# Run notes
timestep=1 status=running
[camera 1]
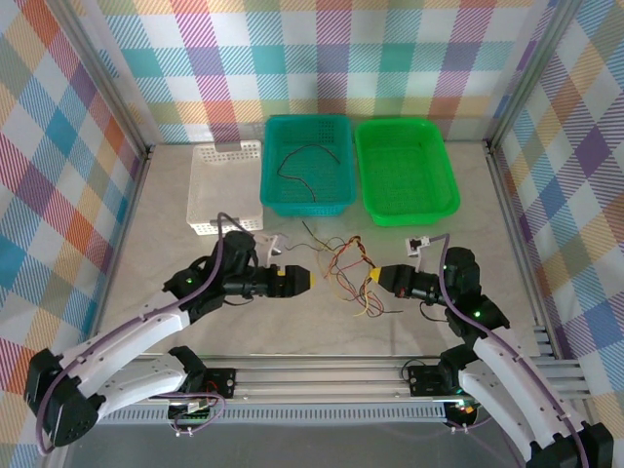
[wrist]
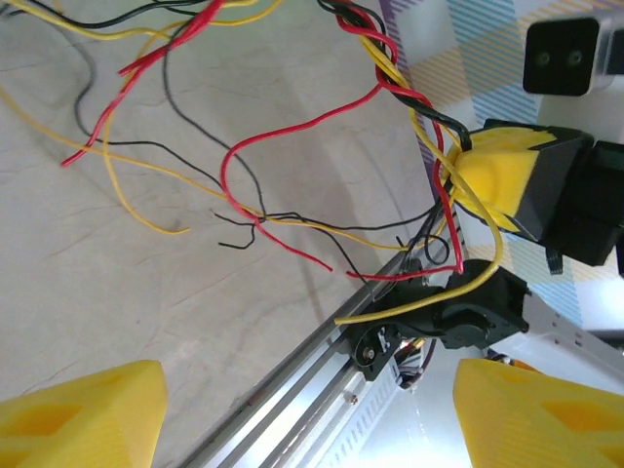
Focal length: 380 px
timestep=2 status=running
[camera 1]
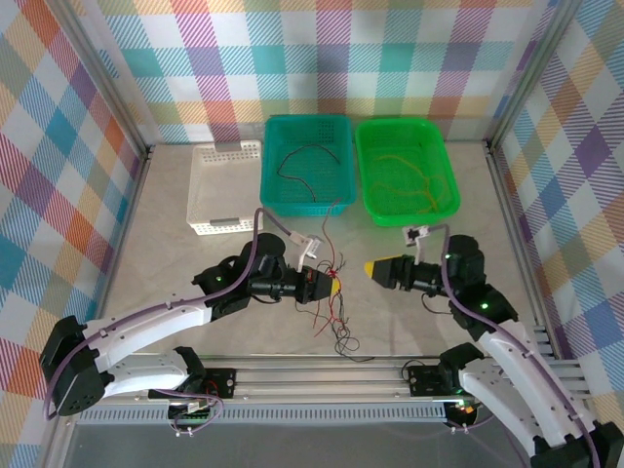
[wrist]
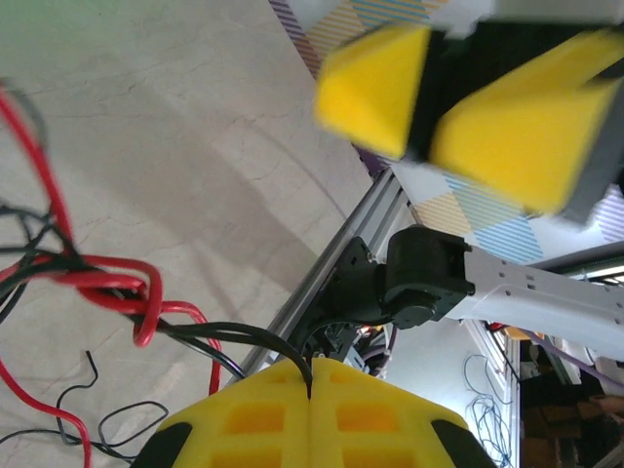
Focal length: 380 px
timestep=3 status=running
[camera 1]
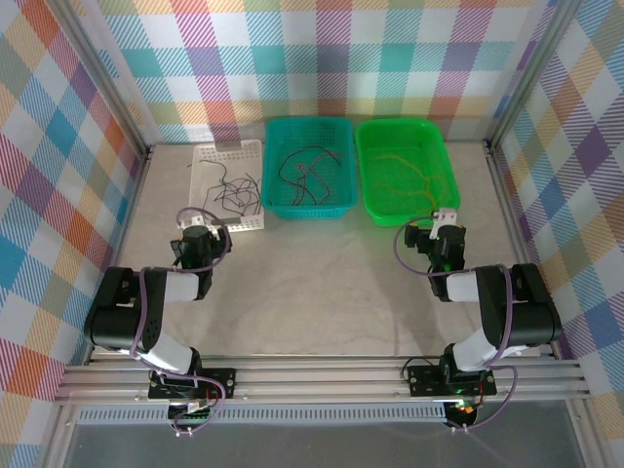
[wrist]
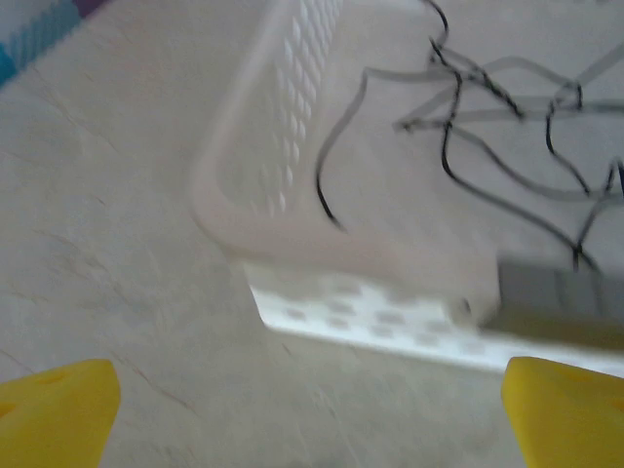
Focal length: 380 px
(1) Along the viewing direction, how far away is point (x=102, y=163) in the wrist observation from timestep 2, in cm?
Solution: 29.0
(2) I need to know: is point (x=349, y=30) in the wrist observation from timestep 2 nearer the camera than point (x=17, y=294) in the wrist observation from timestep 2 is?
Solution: No
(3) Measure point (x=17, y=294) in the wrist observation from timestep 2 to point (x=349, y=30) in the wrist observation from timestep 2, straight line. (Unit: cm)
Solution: 56.3
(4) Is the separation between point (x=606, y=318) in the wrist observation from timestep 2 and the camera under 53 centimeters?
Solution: Yes
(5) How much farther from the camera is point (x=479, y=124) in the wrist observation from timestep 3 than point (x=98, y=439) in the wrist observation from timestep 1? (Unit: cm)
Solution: 14.7
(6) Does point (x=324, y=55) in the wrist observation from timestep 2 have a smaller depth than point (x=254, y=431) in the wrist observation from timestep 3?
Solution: No
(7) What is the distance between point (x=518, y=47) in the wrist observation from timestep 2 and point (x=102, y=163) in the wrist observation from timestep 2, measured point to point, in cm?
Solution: 27.8
